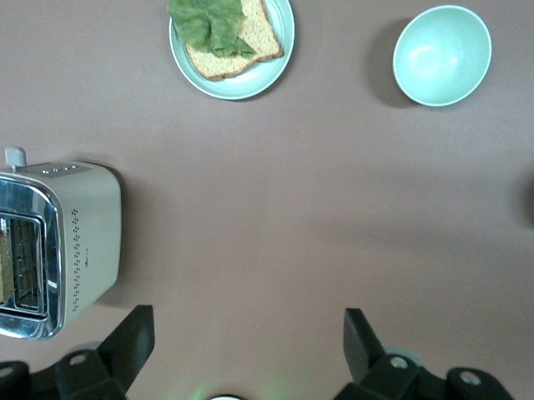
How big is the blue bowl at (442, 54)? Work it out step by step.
Real size ≈ 13.7 cm
Edges: (409, 23), (475, 88)
Size in the image = √((475 - 409)² + (88 - 23)²) = 93 px
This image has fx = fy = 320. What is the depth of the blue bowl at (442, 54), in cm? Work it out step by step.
Depth = focal length · real size / size in the image = 320 · 13.7 / 93 = 47.1 cm
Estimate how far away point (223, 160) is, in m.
0.576
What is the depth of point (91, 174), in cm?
53.6
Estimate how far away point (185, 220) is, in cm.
60.8
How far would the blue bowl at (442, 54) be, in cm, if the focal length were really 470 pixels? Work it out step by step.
Depth = focal length · real size / size in the image = 470 · 13.7 / 93 = 69.2 cm
